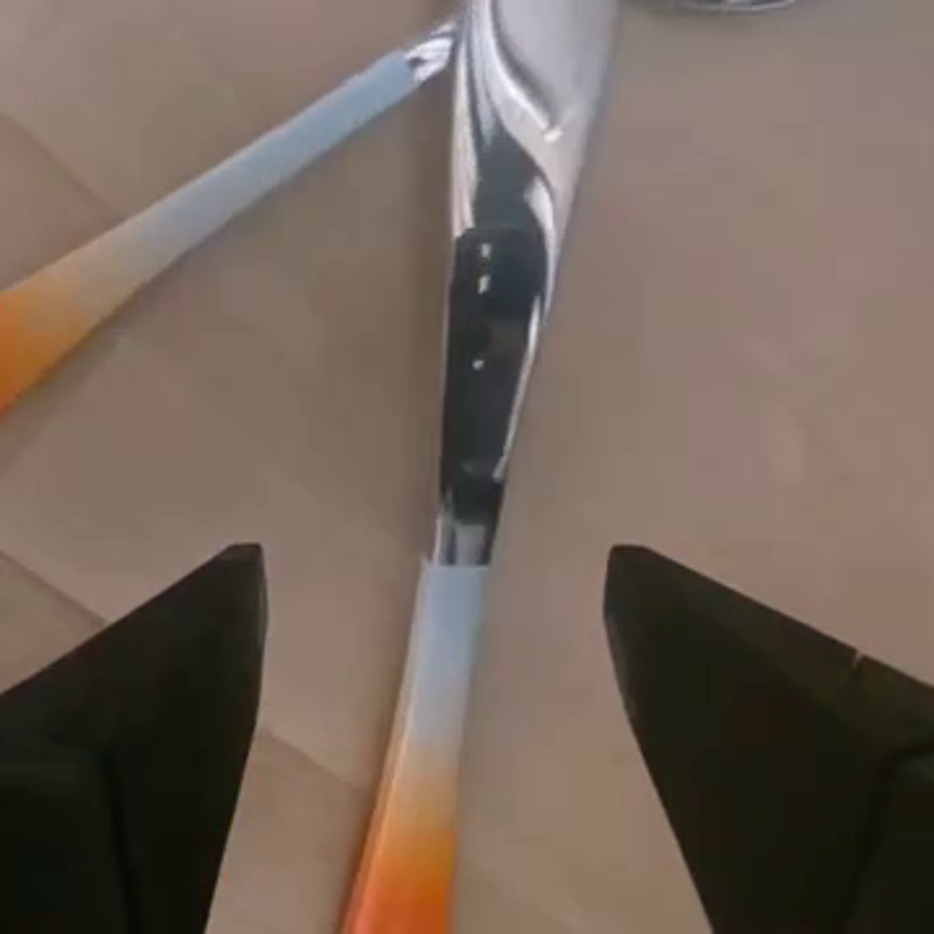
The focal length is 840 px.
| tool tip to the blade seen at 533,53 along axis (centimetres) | 1.6 |
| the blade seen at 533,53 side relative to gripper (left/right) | right |
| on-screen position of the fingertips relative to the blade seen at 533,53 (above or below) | below |
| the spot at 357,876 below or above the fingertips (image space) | below |
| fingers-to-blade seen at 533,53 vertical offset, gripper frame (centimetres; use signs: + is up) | 6.7 |
